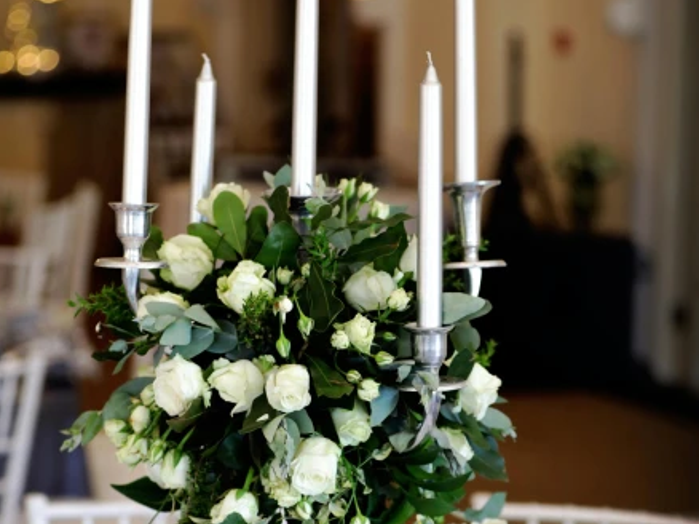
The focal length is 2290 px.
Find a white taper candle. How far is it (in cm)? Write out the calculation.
Pixel: (431, 200)
Endpoints: (428, 53), (428, 325)
Size in the image = 325 - 53 = 272 px
Physical size ≈ 21.6 cm
Depth = focal length · physical size / size in the image = 2290 · 21.6 / 272 = 181.9 cm
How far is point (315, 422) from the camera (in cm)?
192.7
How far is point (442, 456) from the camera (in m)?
1.969
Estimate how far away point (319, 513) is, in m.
1.927
